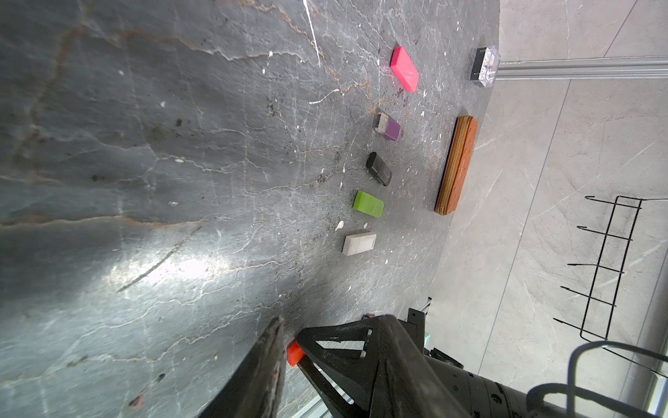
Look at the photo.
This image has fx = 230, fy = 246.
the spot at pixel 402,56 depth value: 21.9 centimeters.
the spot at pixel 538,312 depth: 63.4 centimeters.
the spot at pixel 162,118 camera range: 9.6 centimeters.
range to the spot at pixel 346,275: 25.6 centimeters.
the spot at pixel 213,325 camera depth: 13.9 centimeters.
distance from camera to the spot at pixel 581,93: 64.6 centimeters.
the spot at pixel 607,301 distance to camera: 56.3 centimeters.
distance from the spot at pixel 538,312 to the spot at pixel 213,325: 82.8 centimeters.
